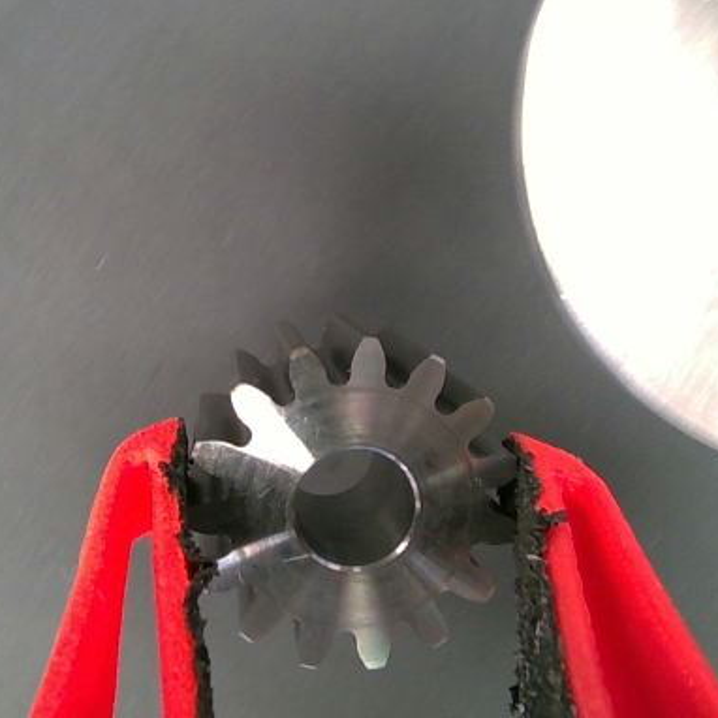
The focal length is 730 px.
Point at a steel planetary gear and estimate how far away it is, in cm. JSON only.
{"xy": [348, 510], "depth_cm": 8.9}
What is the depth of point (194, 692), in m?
0.065
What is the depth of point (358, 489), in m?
0.089
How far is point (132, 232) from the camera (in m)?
0.145
